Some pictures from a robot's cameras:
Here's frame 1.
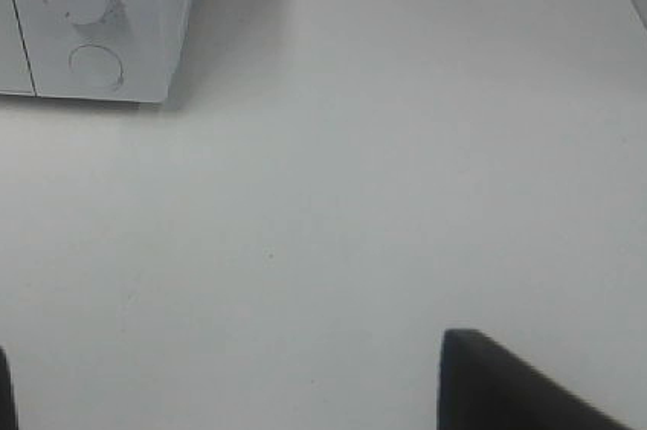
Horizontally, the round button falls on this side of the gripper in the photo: left
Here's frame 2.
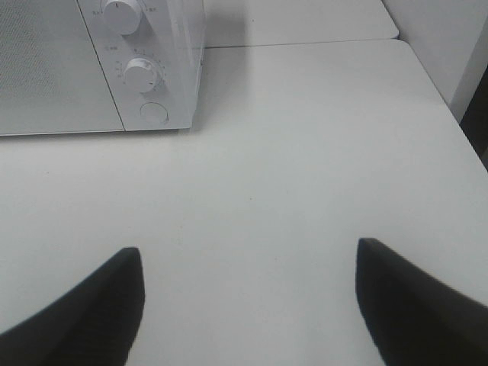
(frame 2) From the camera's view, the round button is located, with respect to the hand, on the left.
